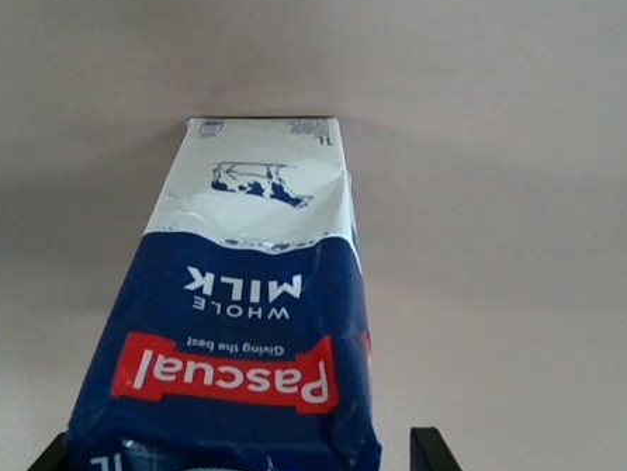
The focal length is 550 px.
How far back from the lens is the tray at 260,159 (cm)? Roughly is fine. I don't see any tray in this image.
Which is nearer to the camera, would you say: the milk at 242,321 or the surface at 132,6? The milk at 242,321.
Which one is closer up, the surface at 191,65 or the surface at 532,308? The surface at 191,65.
